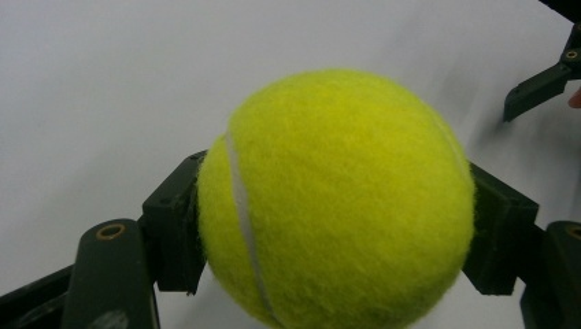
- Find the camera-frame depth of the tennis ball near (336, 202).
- 4.8 centimeters.
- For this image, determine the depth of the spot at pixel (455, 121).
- 22.9 centimeters.
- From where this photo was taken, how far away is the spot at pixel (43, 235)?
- 14.1 centimeters.
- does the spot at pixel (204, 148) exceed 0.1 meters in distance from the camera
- Yes.
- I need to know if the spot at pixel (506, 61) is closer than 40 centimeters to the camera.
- Yes.
